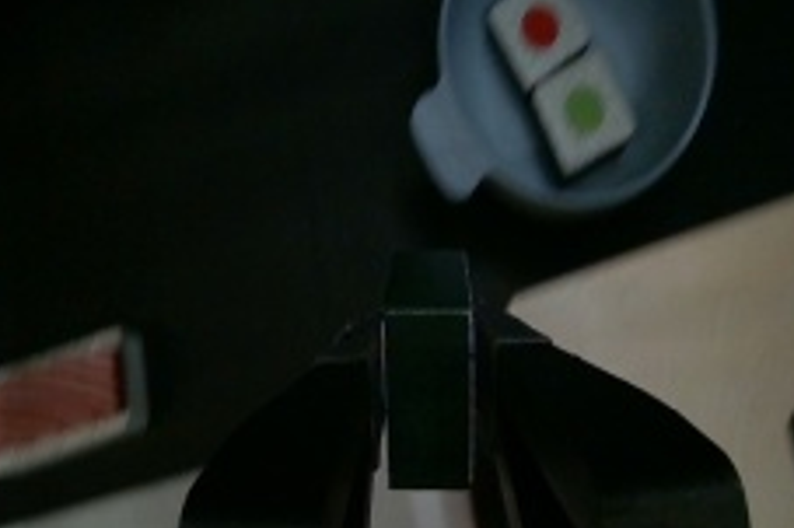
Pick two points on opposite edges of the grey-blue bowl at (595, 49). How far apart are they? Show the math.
Physical size ~ 12.2 cm
Edges: (442, 23), (710, 69)
Apparent size = sqrt((710 - 442)**2 + (69 - 23)**2) = 272 px
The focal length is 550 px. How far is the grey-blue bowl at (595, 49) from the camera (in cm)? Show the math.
Depth = focal length * physical size / apparent size = 550 * 12.2 / 272 = 24.7 cm
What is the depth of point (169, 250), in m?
0.293
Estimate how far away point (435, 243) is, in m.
0.285
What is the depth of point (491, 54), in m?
0.290
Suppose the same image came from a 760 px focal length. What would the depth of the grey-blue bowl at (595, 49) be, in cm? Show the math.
Depth = focal length * physical size / apparent size = 760 * 12.2 / 272 = 34.1 cm
